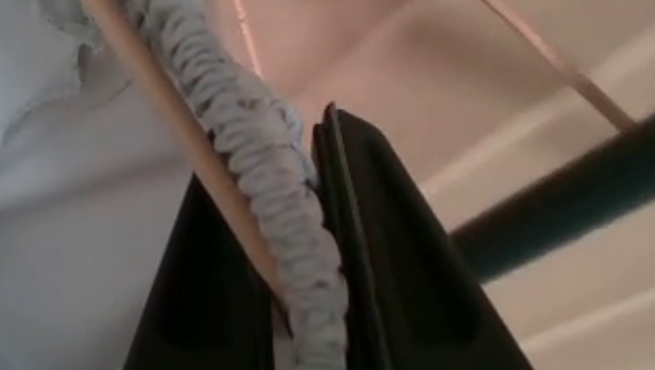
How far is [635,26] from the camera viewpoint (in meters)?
0.408

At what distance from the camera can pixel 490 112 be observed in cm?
46.4

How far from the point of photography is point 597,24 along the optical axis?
0.402 meters

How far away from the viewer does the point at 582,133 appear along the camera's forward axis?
0.494 m

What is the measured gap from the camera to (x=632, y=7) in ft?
1.294

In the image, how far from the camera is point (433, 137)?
480 millimetres

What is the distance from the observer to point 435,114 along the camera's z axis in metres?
0.460

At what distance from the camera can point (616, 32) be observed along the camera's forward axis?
410mm
